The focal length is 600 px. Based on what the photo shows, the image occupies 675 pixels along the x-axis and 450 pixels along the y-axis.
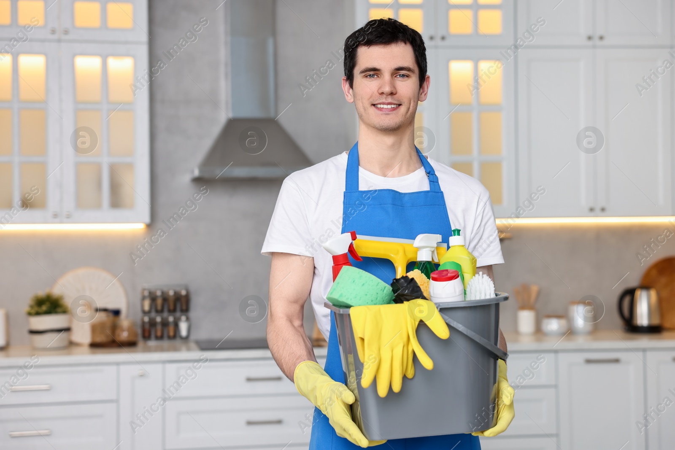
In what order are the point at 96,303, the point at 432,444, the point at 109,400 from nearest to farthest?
the point at 432,444
the point at 109,400
the point at 96,303

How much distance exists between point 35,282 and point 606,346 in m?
2.63

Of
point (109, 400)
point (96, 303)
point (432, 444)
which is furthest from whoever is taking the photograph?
point (96, 303)

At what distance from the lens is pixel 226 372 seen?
98.0 inches

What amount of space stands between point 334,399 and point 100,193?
205cm

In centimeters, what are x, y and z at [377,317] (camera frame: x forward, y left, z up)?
(86, -6, -13)

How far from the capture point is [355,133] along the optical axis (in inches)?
107

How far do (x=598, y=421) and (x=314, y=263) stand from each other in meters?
1.90

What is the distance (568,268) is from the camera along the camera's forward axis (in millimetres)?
3150

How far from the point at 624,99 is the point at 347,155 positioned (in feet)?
6.53

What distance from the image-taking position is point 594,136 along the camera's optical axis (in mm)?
2771

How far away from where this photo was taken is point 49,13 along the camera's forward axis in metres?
2.64

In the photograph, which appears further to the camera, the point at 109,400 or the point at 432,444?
the point at 109,400

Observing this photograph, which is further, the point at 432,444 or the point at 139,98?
the point at 139,98

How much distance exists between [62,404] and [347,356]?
1923mm

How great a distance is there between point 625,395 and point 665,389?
18cm

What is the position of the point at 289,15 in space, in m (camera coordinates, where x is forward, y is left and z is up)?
(3.10, 0.25, 1.07)

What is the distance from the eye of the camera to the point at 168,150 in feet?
9.84

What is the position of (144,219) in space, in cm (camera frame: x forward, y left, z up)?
(271, 87, 2)

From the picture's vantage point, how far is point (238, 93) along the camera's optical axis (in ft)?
9.52

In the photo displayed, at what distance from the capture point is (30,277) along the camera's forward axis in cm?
290

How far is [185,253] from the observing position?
3.01 metres
